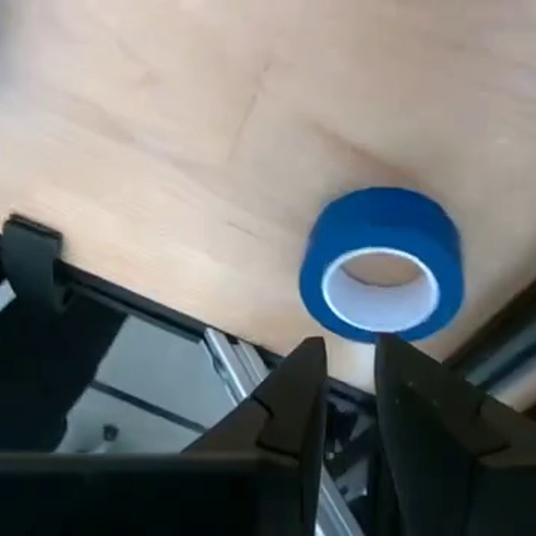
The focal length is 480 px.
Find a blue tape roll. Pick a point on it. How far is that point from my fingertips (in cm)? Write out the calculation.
Where the fingertips would meet: pixel (348, 354), depth ≈ 10.9 cm
Blue tape roll: pixel (380, 221), depth ≈ 16.4 cm
Ahead = object depth - fingertip depth = 16.4 - 10.9 = 5.5 cm
Right of the fingertips ≈ 1.6 cm
Down from the fingertips ≈ -3.6 cm
Distance = √(ahead² + right² + down²) = √(5.5² + 1.6² + (-3.6)²) = 6.8 cm
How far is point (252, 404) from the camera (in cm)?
7.1
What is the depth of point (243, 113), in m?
0.169
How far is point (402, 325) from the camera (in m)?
0.185
